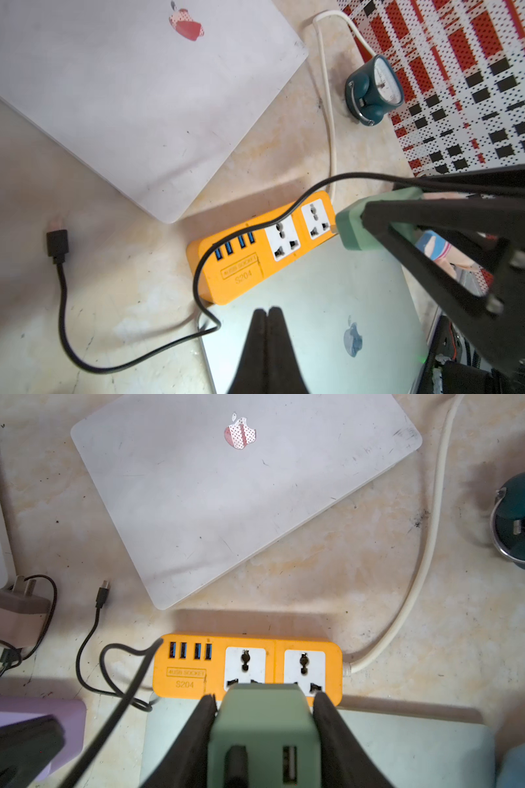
How far apart are the orange power strip at (183, 667) and the green charger at (262, 729) in real space, point to point? Use meters. Leave out the unit. Answer: 0.131
Need depth of the orange power strip at (183, 667) from the camera. Use meters. Leave out the unit. Answer: 0.188
Hey, which is nearer the camera, the spot at (427, 543) or the green charger at (262, 729)? Answer: green charger at (262, 729)
Where along the depth axis is the spot at (157, 633), counting from the camera? Use meters. Leave out the unit. Answer: 0.221
The spot at (31, 511) is how far from the camera? Use meters. Leave out the unit. Answer: 0.241
please estimate depth for the spot at (206, 714)
Use meters. Leave out the unit. Answer: 0.078
The spot at (427, 543) from the spot at (125, 434), distance? Use meters. Leave out the unit. Answer: 0.331
What's the distance between the spot at (206, 714) and the spot at (31, 511)? Use meters. Leave out the unit. Answer: 0.310
